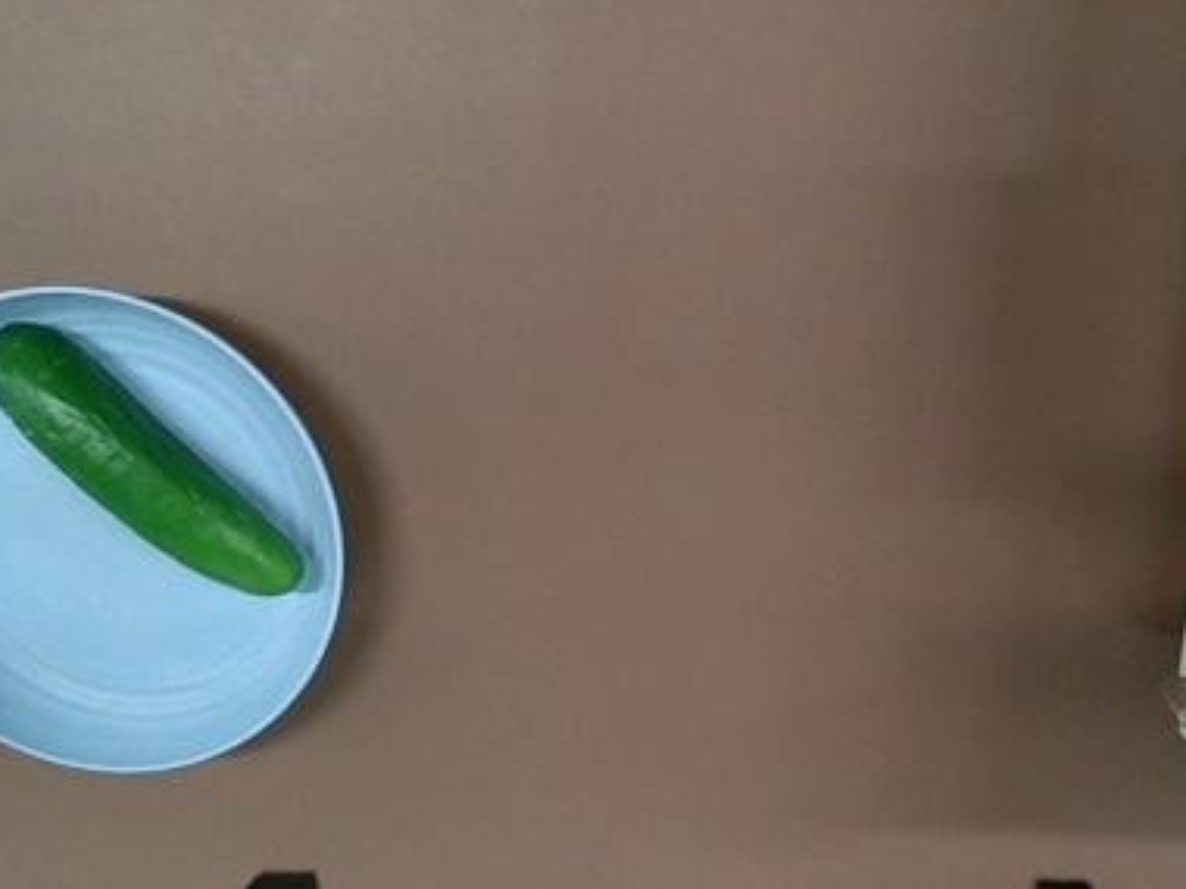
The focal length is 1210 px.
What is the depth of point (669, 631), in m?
0.57
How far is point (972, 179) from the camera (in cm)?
52.3
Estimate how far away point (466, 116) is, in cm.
51.9
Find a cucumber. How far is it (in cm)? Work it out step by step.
Location: (79, 416)
Edge pixels: (104, 503), (170, 432)
Apparent span = √((170 − 104)² + (503 − 432)²) = 97 px
Actual span ≈ 4.0 cm
Distance = focal length × actual span / apparent span = 1210 × 4.0 / 97 = 49.9 cm
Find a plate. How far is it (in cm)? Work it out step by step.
Location: (45, 622)
Edge pixels: (92, 291), (92, 768)
Apparent span = 768 − 291 = 477 px
Actual span ≈ 22.6 cm
Distance = focal length × actual span / apparent span = 1210 × 22.6 / 477 = 57.3 cm
